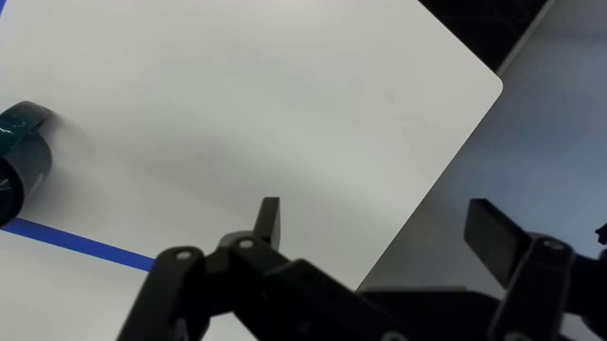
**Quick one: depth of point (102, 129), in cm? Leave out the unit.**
41.9

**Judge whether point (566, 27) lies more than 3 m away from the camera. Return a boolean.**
False

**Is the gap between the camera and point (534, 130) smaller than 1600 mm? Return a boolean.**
True

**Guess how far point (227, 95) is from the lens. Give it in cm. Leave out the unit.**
44.2

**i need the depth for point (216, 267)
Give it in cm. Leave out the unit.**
11.1

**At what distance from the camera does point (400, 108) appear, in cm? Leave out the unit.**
51.7

